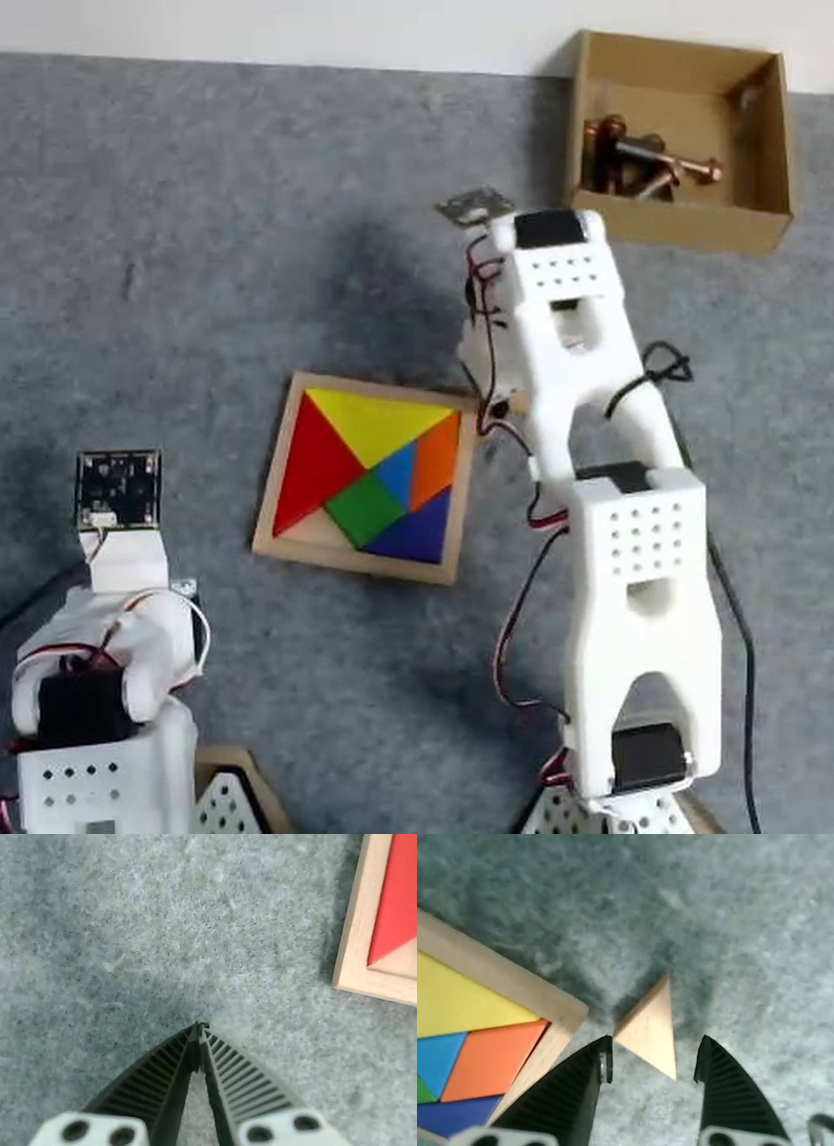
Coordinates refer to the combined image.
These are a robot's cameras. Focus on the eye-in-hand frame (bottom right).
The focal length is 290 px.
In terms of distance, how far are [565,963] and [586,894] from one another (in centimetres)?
2.8

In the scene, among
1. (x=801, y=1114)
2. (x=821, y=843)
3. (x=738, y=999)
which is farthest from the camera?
(x=801, y=1114)

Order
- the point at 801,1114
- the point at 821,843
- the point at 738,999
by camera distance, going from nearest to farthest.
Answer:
the point at 821,843, the point at 738,999, the point at 801,1114

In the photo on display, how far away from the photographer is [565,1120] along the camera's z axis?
0.08 m

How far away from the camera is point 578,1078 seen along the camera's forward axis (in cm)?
9.7

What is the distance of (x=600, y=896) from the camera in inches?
3.97

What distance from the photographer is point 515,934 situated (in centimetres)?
10.9

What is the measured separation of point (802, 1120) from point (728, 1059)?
0.257 feet

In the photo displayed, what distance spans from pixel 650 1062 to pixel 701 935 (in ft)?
0.18

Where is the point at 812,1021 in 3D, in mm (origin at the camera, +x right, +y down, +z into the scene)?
(73, 13, 120)

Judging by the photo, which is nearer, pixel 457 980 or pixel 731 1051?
pixel 457 980

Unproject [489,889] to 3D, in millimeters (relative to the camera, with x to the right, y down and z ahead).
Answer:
(-49, -35, 101)

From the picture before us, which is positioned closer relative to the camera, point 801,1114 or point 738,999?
point 738,999

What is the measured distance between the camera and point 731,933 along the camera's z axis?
105 millimetres

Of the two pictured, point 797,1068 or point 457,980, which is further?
point 797,1068

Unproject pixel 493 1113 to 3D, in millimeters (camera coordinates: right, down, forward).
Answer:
(-69, 60, 144)

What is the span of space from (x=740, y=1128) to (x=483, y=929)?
0.11 metres

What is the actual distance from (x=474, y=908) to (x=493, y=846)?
0.02 metres

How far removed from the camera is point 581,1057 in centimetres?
10.7

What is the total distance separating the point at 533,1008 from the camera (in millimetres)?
113

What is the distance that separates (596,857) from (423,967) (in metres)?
0.07

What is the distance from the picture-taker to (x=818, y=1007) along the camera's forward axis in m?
0.12

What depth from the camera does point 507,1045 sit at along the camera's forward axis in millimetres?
123
